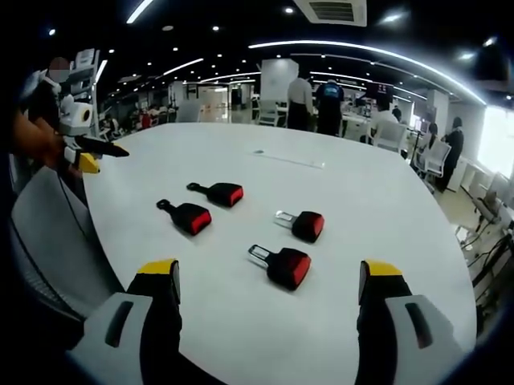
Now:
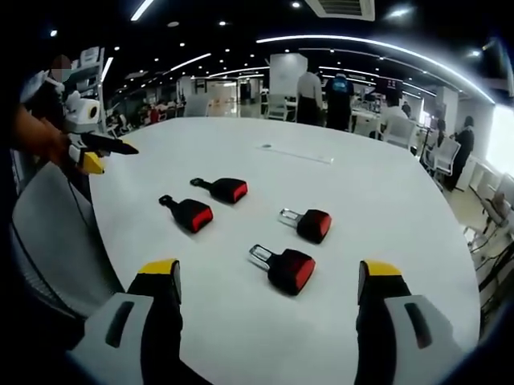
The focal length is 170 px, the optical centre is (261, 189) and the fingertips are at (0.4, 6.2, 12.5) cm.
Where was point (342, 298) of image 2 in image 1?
[339, 295]
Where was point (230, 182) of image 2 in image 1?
[227, 186]
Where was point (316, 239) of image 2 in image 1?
[310, 238]
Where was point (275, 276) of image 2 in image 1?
[273, 273]
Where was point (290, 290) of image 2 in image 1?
[289, 286]
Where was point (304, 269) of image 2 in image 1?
[301, 266]
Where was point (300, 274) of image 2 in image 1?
[297, 271]
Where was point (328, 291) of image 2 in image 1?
[324, 287]
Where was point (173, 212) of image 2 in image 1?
[172, 216]
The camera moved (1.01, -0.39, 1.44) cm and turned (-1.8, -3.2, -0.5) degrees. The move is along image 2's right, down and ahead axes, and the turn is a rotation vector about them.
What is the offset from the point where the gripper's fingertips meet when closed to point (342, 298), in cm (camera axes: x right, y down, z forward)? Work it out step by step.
Match in image 1: (339, 295)
Lens distortion: too large to triangulate
Depth by eye ≈ 17.0 cm
Right of the camera ≈ 10.6 cm
Down from the camera ≈ 14.5 cm
From the fingertips = (right, down, depth) − fingertips = (10.6, 14.5, 17.0) − (0.4, 6.2, 12.5) = (10.2, 8.3, 4.5) cm
Would closing now pinch that exact spot? no
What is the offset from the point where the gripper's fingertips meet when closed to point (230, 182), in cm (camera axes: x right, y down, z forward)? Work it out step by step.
Match in image 1: (227, 186)
Lens distortion: small
Corrected for the turn = (227, 186) rotated by (1.8, 3.2, 0.5) degrees = (237, 180)
Shift in x = 237 − 230 = 7 px, too small to triangulate
Depth by eye ≈ 36.5 cm
Right of the camera = (x − centre x) × depth ÷ focal length = (230 − 261) × 36.5 ÷ 170 = -6.7 cm
Down from the camera = (y − centre y) × depth ÷ focal length = (182 − 189) × 36.5 ÷ 170 = -1.5 cm
From the fingertips = (right, down, depth) − fingertips = (-6.7, -1.5, 36.5) − (0.4, 6.2, 12.5) = (-7.1, -7.7, 24.0) cm
Would closing now pinch that exact spot? no
